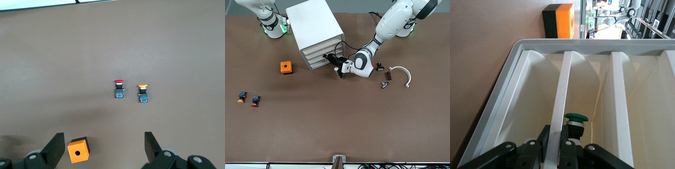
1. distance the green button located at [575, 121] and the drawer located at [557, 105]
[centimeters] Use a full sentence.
As the crow flies, the green button located at [575, 121] to the drawer located at [557, 105] is 6.8 cm.
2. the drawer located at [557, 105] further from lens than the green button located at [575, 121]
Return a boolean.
false
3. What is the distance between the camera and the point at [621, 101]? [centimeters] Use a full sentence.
In camera coordinates, the point at [621, 101] has a depth of 15.0 cm.
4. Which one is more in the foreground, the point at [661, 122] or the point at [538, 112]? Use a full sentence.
Weighing the point at [661, 122] against the point at [538, 112] for camera distance, the nearer is the point at [661, 122].
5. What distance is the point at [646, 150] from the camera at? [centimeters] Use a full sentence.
The z-distance from the camera to the point at [646, 150] is 20.4 cm.
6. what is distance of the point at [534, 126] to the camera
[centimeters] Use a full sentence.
The picture puts the point at [534, 126] at a depth of 24.5 cm.
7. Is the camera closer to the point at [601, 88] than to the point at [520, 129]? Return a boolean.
false
